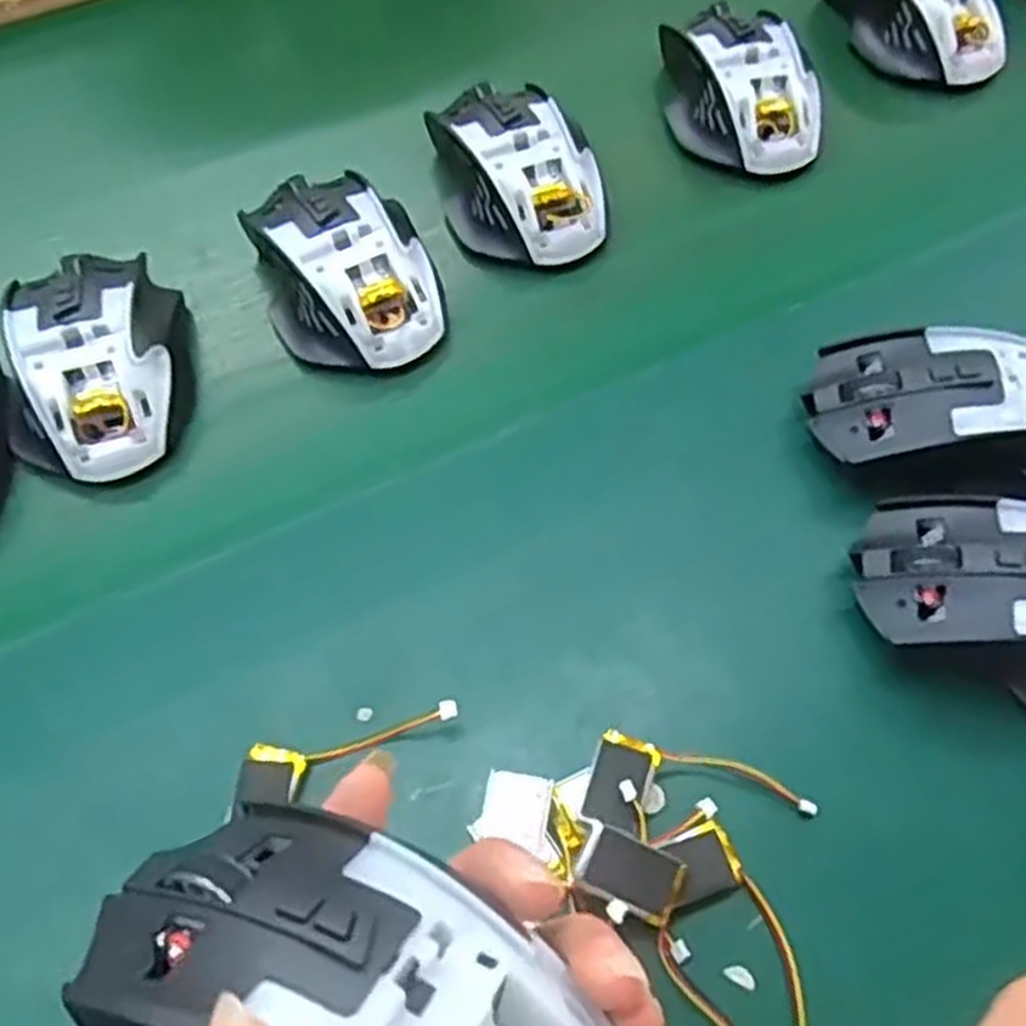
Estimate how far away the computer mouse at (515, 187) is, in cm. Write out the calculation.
Opposite edges: (526, 84), (526, 265)
True size ≈ 8.5 cm
Size in pixels = 265 − 84 = 181 px
Focal length ≈ 970 px
Distance = focal length × true size ÷ size in pixels = 970 × 8.5 ÷ 181 = 45.6 cm
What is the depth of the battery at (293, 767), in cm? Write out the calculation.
Opposite edges: (241, 766), (458, 715)
True size ≈ 7.5 cm
Size in pixels = √((458 − 241)² + (766 − 715)²) = 223 px
Distance = focal length × true size ÷ size in pixels = 970 × 7.5 ÷ 223 = 32.6 cm
